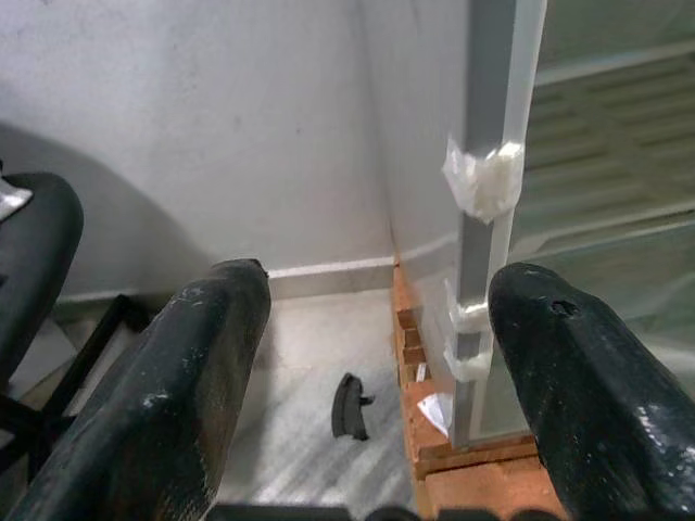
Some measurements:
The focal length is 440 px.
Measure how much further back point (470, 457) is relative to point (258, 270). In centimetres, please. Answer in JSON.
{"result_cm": 54.5}

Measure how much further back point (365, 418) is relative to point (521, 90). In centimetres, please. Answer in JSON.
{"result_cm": 62.0}

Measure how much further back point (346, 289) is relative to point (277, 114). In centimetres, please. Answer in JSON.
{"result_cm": 27.8}

